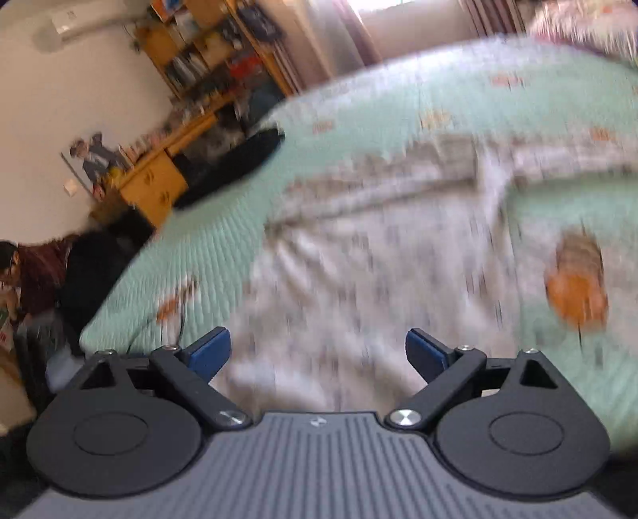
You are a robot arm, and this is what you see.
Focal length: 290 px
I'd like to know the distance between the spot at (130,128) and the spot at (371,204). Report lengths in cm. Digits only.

230.9

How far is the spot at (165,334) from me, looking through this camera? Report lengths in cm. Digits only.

43.5

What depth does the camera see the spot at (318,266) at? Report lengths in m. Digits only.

0.377

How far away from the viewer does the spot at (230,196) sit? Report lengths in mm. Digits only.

782

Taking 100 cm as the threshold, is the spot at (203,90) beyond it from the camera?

yes

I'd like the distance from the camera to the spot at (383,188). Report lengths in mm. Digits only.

440

